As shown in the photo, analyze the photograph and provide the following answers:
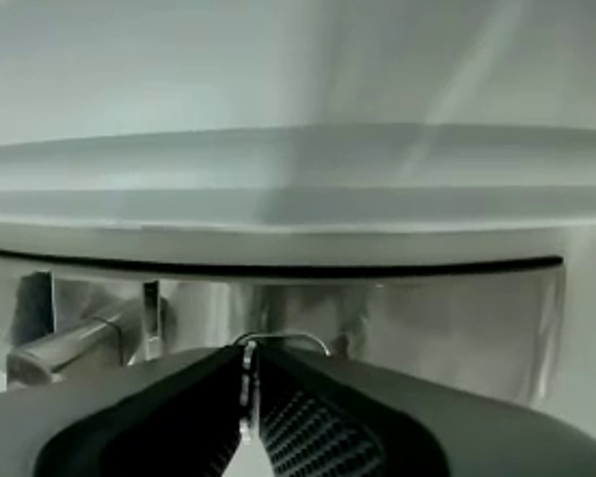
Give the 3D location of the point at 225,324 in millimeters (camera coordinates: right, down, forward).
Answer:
(-28, 35, 129)

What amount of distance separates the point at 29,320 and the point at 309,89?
176 mm

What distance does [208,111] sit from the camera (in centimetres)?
9.6

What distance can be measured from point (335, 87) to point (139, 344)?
12.7 cm

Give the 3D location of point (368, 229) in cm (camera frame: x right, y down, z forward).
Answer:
(2.3, -0.3, 10.9)

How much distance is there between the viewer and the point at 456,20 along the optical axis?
3.34 inches

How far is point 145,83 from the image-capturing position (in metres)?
0.09

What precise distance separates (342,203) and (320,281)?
0.04m

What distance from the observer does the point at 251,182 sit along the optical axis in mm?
103

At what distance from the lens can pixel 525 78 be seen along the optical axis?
9.0 centimetres

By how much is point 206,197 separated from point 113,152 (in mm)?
38

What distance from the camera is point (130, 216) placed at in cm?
10.7

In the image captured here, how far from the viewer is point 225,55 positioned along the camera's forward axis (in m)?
0.09

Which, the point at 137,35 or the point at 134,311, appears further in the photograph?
the point at 134,311

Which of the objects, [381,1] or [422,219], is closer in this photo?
[381,1]

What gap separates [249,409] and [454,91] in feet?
0.41

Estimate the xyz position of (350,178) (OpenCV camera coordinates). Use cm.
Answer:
(1.7, -1.9, 10.2)

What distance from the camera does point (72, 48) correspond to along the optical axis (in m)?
0.09

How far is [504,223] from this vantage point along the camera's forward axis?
0.11 m
